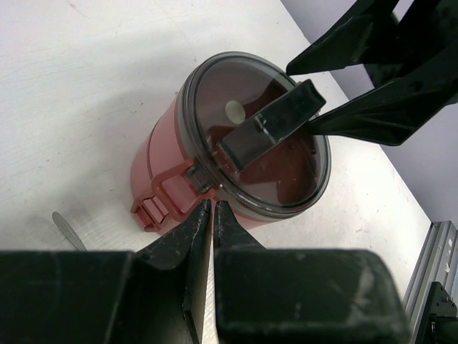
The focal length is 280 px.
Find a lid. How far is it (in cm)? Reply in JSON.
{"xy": [282, 180], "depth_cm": 21.2}
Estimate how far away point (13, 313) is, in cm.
3.0
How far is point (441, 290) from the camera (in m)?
0.535
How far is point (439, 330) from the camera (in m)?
0.472
